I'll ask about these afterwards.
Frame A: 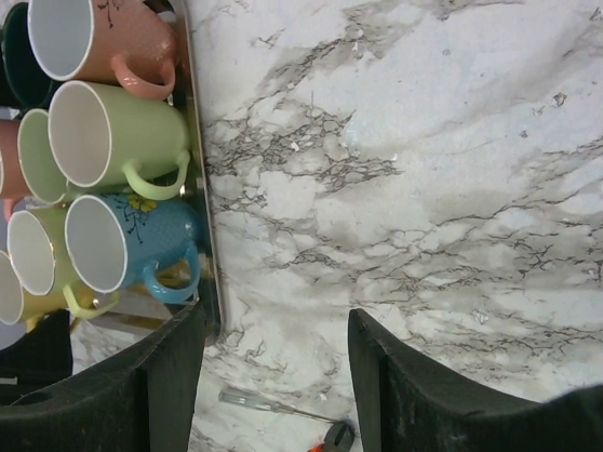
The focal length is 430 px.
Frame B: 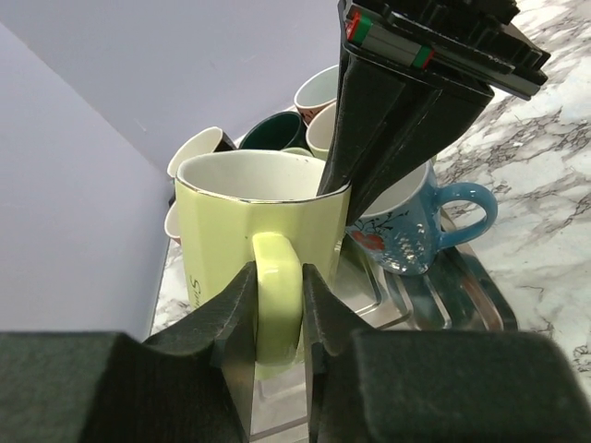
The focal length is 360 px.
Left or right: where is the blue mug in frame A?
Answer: Left.
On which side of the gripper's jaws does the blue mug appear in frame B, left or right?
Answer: Right.
